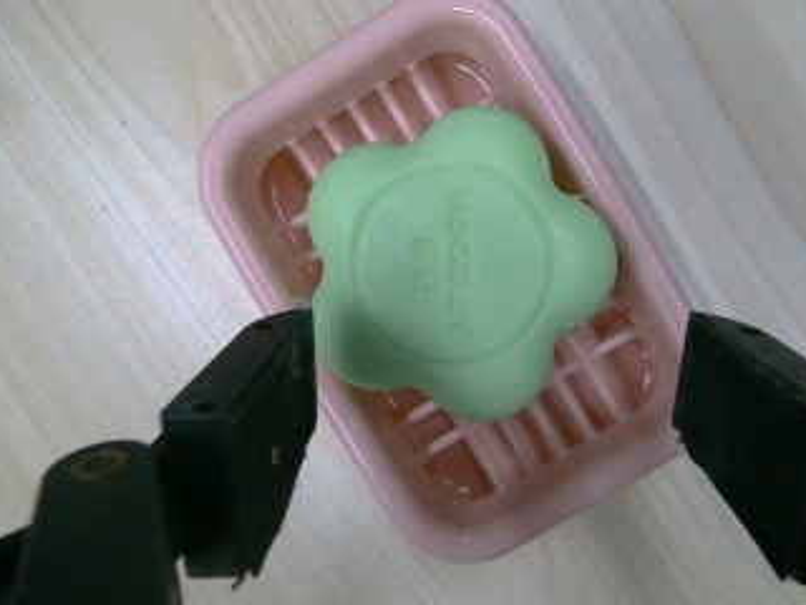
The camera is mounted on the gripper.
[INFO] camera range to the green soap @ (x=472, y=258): 10.5 cm
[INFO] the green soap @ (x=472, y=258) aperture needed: 5.8 cm
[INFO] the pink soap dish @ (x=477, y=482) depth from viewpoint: 14.5 cm
